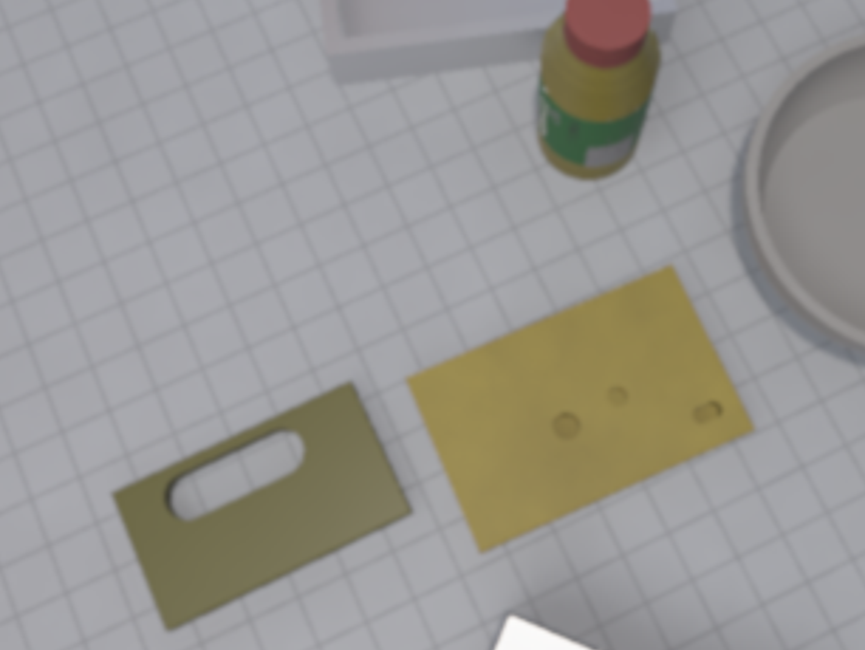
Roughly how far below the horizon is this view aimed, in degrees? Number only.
74
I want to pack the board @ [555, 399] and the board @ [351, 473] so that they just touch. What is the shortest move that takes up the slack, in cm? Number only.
1.8
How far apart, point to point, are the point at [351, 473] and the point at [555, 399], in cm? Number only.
8.6
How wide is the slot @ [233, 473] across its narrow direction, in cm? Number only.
1.9
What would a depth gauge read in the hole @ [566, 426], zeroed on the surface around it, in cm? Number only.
0.8
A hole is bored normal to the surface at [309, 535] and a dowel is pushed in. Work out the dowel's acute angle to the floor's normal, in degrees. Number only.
0
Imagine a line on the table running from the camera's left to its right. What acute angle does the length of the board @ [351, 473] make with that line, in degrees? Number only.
25
